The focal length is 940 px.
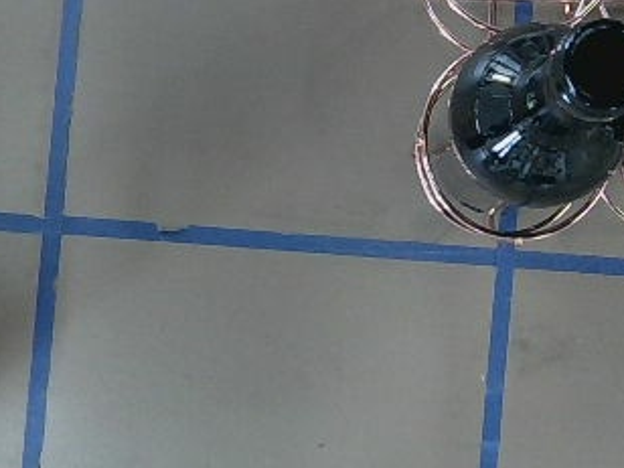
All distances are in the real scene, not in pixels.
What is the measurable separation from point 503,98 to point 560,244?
196mm

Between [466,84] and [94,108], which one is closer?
[466,84]

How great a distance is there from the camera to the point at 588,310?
19.87 inches

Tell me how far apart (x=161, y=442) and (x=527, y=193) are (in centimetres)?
27.0

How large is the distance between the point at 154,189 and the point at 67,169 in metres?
0.05

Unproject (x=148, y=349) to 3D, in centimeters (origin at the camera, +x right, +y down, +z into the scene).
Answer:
(-8.6, 6.2, 52.5)

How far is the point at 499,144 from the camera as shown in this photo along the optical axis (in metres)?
0.34

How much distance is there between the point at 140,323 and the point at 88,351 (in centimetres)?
3.2

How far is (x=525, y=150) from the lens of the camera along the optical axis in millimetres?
334

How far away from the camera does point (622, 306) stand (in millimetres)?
503

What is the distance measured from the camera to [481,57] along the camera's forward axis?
13.68 inches

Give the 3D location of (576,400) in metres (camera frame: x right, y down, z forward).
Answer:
(0.146, 0.093, 0.506)

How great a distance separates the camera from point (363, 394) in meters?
0.52

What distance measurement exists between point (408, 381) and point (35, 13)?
0.926ft

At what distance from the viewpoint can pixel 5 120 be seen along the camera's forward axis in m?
0.53

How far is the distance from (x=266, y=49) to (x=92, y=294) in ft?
0.53

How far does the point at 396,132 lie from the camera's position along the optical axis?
1.681 ft

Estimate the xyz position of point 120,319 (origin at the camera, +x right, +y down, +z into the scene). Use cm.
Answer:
(-10.1, 4.6, 52.6)

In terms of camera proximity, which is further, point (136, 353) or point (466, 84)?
point (136, 353)

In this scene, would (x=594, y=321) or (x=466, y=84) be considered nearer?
(x=466, y=84)

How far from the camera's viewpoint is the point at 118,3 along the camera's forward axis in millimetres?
524
